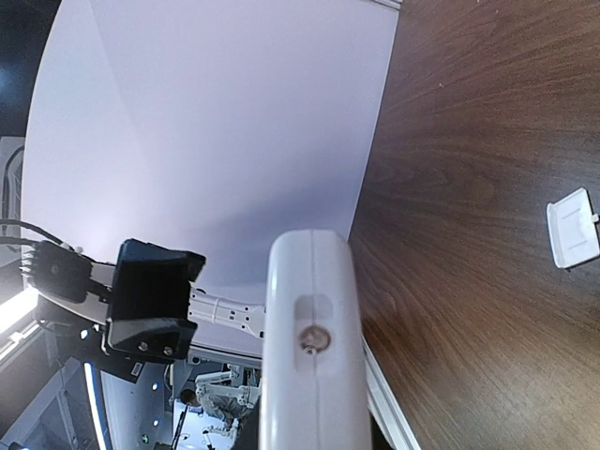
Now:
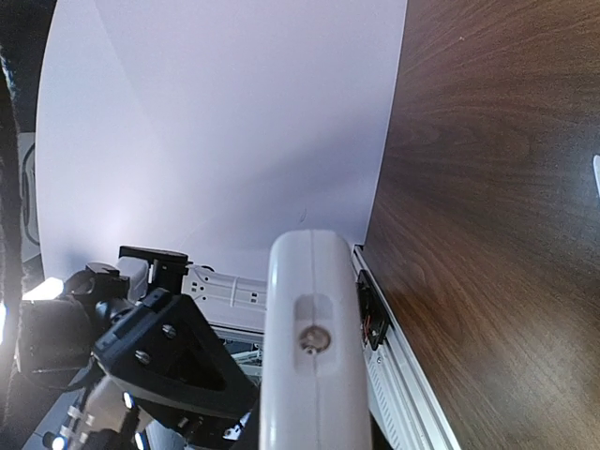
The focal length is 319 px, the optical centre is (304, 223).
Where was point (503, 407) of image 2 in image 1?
[465, 422]
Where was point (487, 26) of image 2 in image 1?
[465, 76]
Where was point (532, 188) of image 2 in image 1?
[493, 229]
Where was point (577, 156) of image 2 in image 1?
[534, 202]
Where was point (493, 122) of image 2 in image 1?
[463, 166]
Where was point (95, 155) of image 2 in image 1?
[83, 169]
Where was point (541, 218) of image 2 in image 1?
[500, 256]
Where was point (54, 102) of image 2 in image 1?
[47, 112]
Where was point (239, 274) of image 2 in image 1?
[217, 295]
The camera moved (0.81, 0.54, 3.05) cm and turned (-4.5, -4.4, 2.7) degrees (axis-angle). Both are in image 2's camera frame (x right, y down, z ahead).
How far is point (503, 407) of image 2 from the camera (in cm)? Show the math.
In image 1: (465, 422)
Lens distortion: too large to triangulate
Depth by eye ≈ 18.9 cm
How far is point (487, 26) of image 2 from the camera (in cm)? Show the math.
In image 1: (465, 76)
Lens distortion: too large to triangulate
Depth by eye ≈ 27.0 cm
